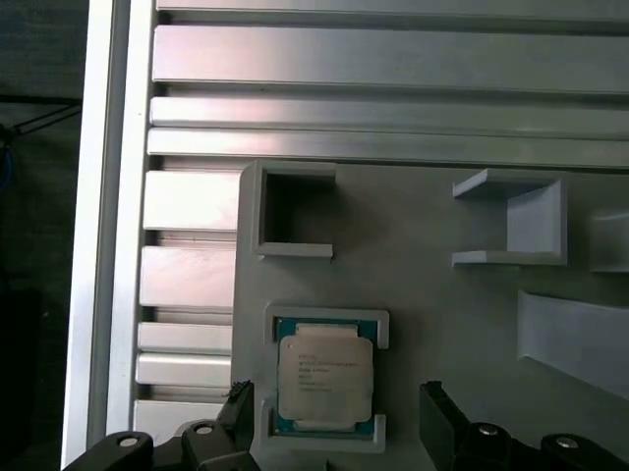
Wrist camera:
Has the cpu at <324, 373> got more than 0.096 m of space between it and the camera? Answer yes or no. Yes.
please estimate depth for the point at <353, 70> 0.206 m.
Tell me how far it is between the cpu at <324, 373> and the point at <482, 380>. 0.079 m.
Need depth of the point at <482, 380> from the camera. 0.190 m.
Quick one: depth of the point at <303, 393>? 0.176 m.
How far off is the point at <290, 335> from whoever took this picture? 0.181 m.
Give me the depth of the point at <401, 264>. 0.194 m.
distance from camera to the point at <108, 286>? 0.205 m.
